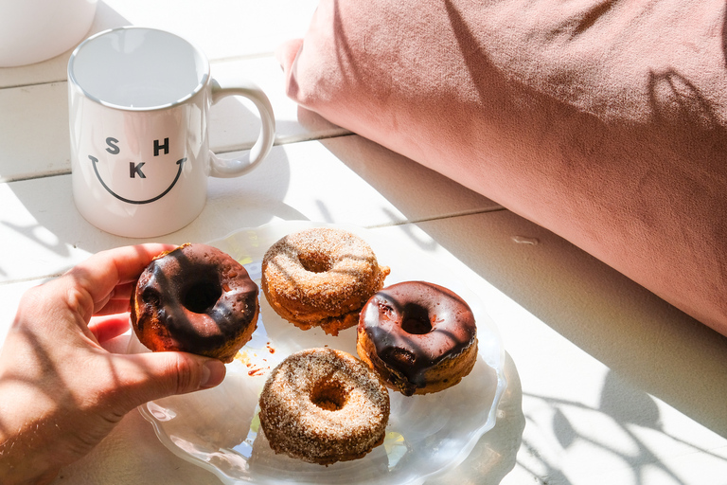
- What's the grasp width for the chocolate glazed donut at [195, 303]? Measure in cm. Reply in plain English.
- Something like 7 cm.
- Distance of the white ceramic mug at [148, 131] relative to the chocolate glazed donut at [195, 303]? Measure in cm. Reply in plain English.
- approx 10 cm
